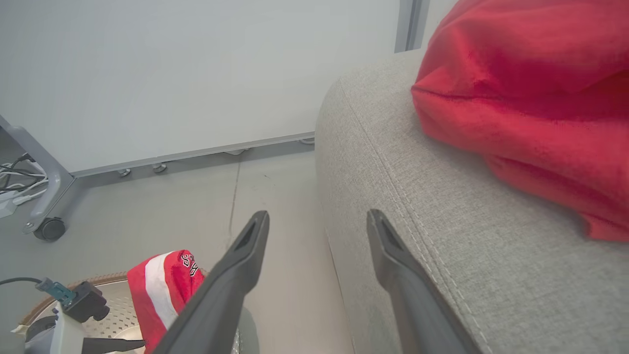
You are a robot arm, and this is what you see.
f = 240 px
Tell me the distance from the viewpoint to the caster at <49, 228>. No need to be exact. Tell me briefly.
Roughly 588 mm from the viewpoint.
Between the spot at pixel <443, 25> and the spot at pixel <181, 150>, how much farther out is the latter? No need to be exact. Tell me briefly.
The spot at pixel <181, 150> is 515 mm farther back.
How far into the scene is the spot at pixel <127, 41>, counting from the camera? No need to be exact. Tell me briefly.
Looks like 478 mm.
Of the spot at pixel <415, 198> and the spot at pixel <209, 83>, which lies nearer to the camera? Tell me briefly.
The spot at pixel <415, 198> is closest.
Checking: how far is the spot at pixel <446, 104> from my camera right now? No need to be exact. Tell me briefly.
Roughly 150 mm from the viewpoint.
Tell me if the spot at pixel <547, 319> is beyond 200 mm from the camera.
No
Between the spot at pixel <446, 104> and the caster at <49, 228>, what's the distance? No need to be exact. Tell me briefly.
Roughly 890 mm in a straight line.
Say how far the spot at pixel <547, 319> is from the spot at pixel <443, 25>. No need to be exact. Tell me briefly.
186 mm
